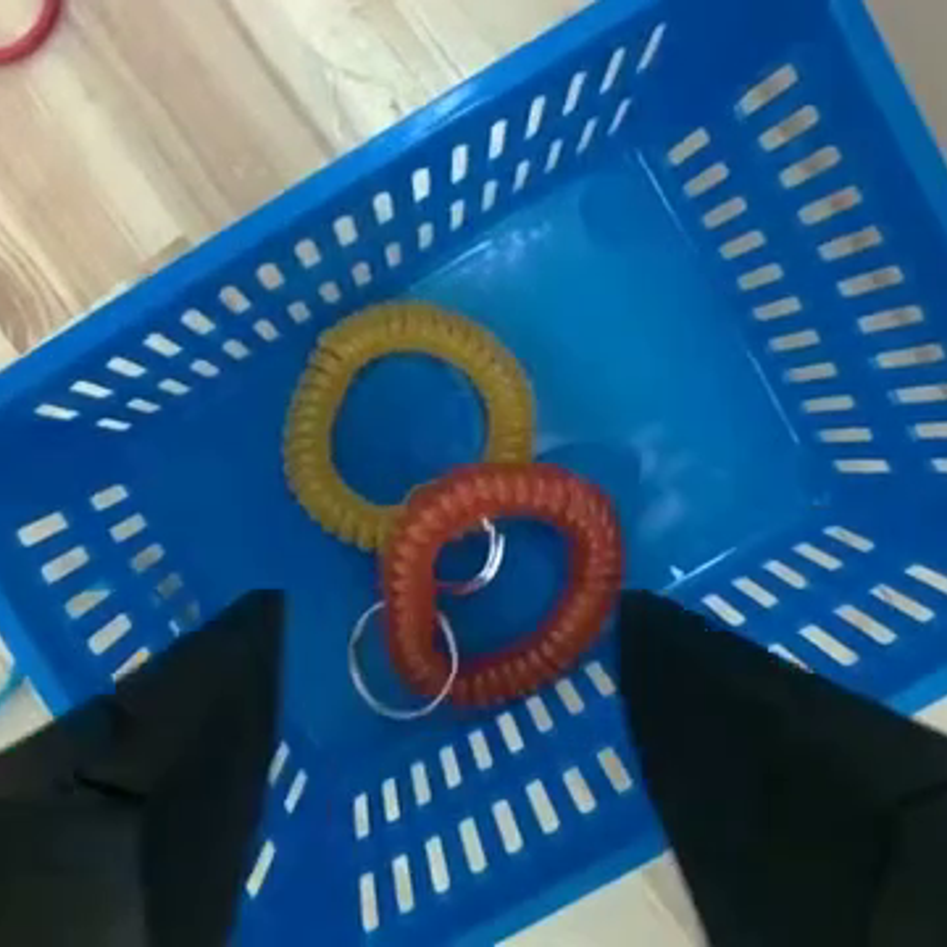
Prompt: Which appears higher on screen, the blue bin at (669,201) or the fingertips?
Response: the blue bin at (669,201)

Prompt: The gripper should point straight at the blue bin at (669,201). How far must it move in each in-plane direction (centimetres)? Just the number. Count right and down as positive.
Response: (5.0, -4.7)

